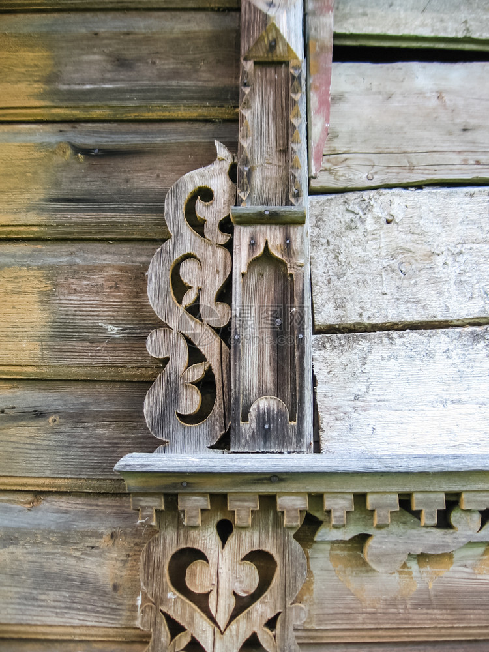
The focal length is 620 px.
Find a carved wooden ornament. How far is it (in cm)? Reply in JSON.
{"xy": [191, 311], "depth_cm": 88.6}
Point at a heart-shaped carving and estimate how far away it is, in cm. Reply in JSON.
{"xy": [222, 581], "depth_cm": 78.7}
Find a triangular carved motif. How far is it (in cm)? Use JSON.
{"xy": [271, 47], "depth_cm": 90.1}
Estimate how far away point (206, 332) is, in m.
0.86
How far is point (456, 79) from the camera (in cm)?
98.7
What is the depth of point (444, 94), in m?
0.98
